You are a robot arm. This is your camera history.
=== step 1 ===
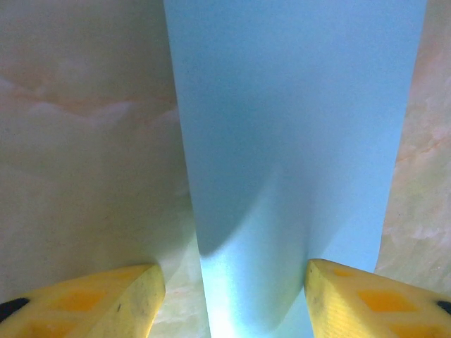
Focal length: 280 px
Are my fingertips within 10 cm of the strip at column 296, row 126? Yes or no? Yes.
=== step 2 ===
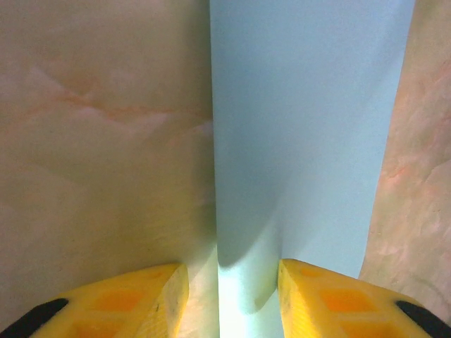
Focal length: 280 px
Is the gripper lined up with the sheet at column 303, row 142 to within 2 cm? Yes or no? No.
